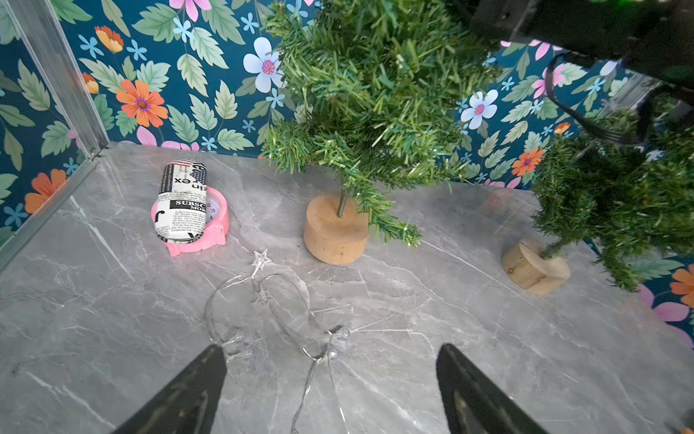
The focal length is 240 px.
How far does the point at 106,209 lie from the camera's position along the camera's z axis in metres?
0.394

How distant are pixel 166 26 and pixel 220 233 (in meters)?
0.350

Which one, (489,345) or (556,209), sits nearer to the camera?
(556,209)

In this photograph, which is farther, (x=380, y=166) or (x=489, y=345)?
(x=489, y=345)

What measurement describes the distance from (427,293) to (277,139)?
0.338 meters

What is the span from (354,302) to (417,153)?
9.59 inches

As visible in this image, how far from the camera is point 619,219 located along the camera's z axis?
30.7 centimetres

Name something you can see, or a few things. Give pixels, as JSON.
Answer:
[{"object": "string light", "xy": [296, 319]}]

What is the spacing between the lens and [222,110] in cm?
52.0

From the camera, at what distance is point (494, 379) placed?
34.2cm

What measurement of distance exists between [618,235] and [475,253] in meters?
0.218

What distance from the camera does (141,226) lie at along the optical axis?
386 millimetres

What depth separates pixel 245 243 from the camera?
40.6 cm

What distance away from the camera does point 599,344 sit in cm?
42.2

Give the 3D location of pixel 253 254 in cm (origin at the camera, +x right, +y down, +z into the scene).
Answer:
(-13.3, 5.4, 39.6)

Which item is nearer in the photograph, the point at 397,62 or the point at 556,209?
the point at 397,62

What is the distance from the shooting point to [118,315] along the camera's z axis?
29.5 cm

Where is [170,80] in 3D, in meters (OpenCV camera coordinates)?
(-0.319, -0.251, 0.468)
